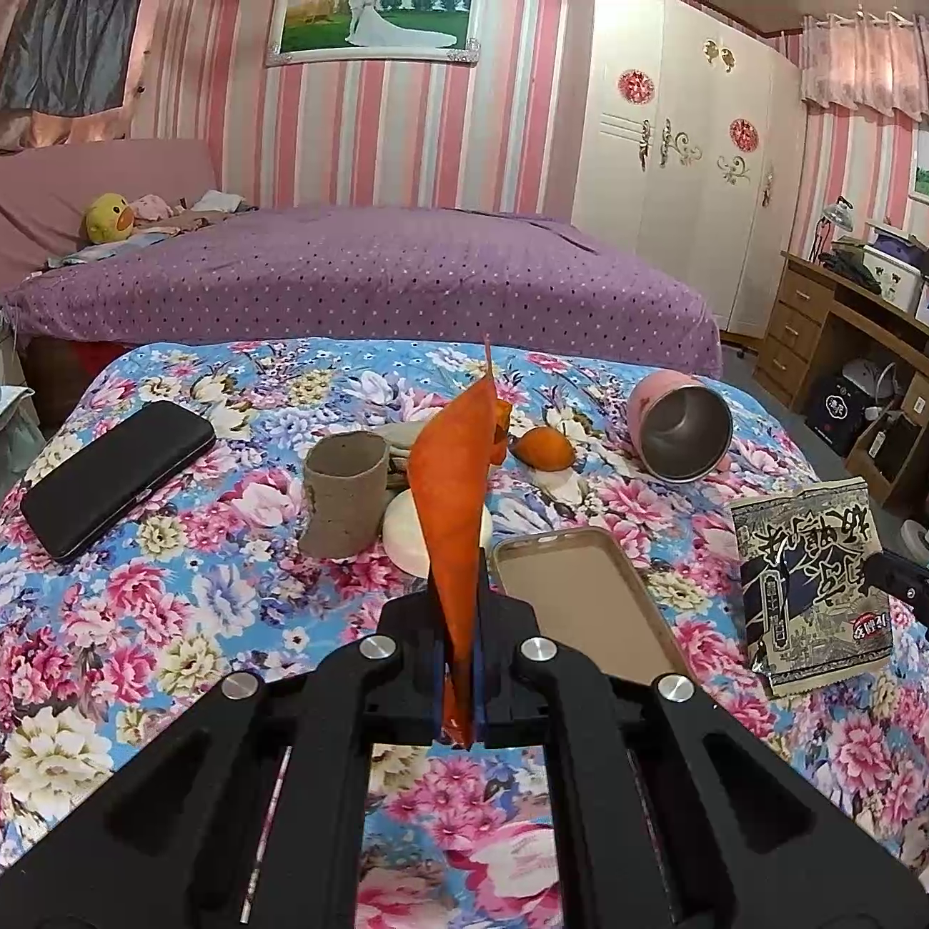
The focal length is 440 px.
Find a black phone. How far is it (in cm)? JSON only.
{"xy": [114, 476], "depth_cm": 22.7}
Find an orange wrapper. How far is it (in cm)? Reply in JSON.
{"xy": [457, 494], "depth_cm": 8.9}
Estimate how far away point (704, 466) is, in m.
0.305
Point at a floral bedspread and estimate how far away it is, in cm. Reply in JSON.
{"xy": [100, 644], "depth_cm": 15.0}
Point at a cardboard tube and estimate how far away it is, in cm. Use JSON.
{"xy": [343, 501], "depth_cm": 20.5}
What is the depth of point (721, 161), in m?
1.783
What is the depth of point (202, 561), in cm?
20.6
